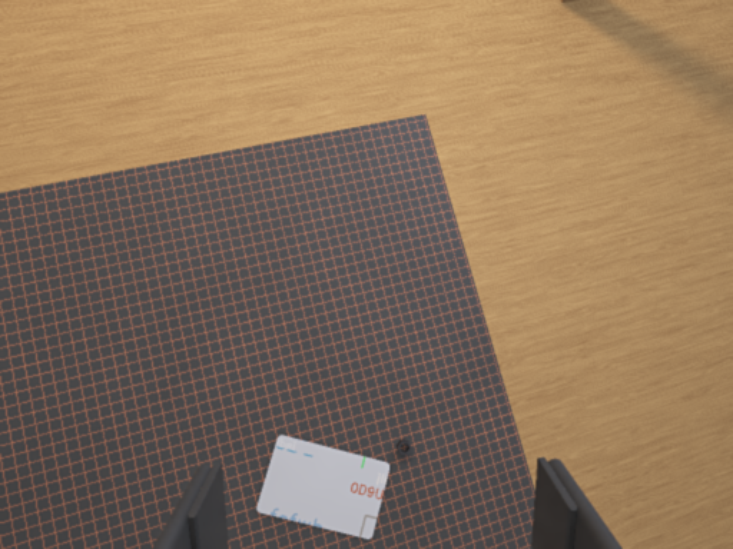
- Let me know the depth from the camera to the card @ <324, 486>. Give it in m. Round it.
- 0.34m.
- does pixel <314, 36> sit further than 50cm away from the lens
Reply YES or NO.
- YES.
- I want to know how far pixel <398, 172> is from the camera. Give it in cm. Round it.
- 39cm.
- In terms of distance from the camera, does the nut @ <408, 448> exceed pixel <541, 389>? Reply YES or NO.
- NO.
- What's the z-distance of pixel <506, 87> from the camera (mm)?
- 1371mm.
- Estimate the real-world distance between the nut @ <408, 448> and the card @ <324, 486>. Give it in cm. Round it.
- 7cm.
